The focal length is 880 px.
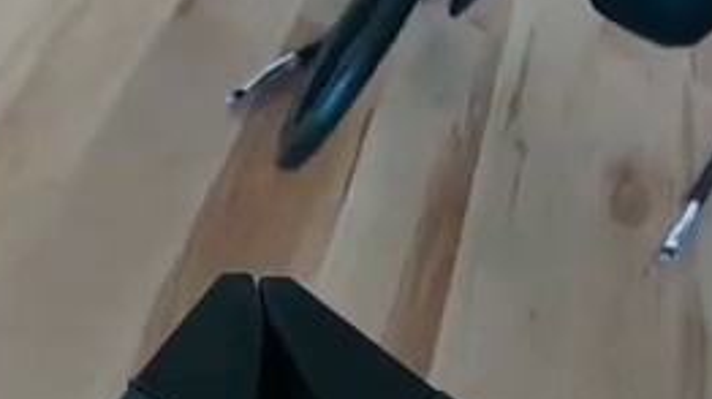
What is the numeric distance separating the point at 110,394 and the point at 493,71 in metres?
0.223

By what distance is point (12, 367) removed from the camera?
226 millimetres

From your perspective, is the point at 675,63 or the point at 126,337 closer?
the point at 126,337

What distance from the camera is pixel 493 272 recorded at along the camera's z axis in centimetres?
32.1

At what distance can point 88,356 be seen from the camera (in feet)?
0.779

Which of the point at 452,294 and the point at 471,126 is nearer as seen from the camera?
the point at 452,294

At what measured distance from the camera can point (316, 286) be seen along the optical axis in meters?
0.284

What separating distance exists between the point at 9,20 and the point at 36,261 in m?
0.097

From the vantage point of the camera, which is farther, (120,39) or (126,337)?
(120,39)

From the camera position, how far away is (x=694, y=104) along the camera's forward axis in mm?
434

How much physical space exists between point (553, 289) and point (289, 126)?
109 mm

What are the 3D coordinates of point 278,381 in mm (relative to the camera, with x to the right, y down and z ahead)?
(-8, 18, 87)

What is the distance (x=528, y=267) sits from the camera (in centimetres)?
32.9

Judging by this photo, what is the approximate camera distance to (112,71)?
29.8 cm

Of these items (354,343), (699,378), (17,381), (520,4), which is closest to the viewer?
(354,343)

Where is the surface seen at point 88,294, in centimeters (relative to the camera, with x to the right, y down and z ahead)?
(-7.8, 2.8, 24.8)

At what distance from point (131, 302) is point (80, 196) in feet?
0.128

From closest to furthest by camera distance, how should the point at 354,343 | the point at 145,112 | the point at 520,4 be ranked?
the point at 354,343
the point at 145,112
the point at 520,4

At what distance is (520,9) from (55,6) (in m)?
0.217

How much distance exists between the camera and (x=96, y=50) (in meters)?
0.300

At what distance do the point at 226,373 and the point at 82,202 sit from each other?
0.201 metres

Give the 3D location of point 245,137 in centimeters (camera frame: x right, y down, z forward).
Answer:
(-3.9, -2.2, 30.8)

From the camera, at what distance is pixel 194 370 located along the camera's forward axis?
77mm
